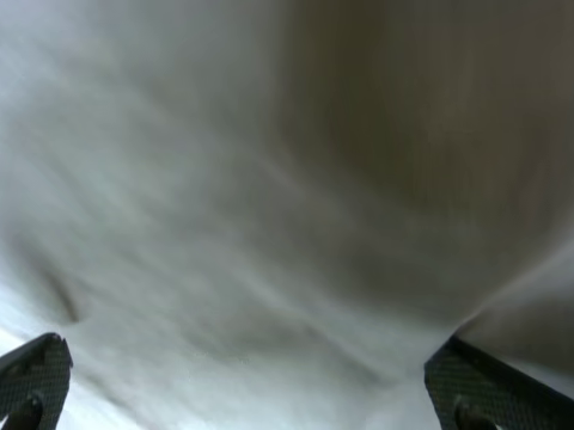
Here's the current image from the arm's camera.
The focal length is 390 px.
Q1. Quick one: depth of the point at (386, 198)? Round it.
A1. 8cm.

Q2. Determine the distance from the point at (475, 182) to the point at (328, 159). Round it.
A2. 3cm.

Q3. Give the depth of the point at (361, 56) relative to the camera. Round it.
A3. 7cm.

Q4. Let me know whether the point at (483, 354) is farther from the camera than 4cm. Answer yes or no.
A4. Yes.

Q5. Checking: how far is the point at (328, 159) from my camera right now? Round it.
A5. 8cm.

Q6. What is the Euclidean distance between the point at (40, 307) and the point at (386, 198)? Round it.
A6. 10cm.

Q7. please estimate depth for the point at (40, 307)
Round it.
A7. 11cm.

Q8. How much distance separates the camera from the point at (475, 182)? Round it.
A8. 8cm.

